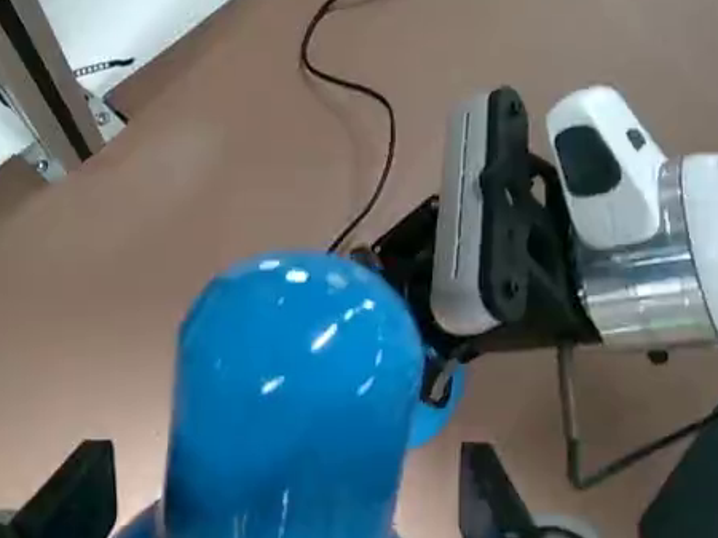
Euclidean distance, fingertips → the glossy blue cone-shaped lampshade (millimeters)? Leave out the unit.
30
